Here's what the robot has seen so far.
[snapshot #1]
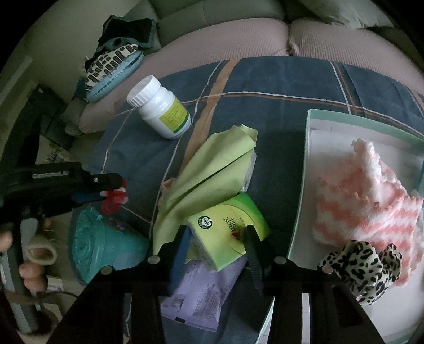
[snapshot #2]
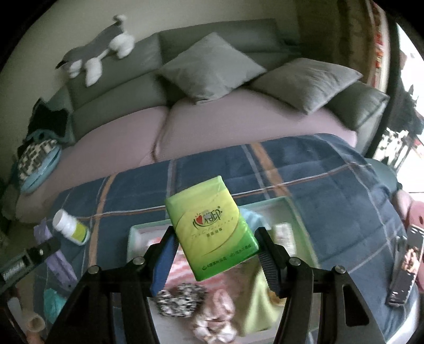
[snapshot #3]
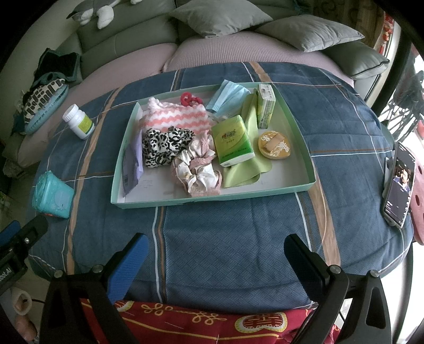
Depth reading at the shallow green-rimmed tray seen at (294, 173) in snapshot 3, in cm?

22.0 cm

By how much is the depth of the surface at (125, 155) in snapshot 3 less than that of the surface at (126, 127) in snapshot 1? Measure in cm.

8.0 cm

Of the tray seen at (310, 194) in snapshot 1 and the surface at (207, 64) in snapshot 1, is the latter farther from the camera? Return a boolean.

True

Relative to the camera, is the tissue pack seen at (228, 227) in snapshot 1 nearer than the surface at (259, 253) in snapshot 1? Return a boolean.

False

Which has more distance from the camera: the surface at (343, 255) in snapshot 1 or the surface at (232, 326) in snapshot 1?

The surface at (232, 326) in snapshot 1

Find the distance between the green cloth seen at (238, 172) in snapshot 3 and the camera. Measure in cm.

22.7 cm

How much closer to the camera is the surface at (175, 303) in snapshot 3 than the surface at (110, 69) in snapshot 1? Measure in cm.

43.7 cm

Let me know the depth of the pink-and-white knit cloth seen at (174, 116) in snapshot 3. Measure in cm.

24.7 cm

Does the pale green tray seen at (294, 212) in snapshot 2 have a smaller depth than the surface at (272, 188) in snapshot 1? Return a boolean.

False

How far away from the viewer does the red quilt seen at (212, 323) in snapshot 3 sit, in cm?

12.7 cm

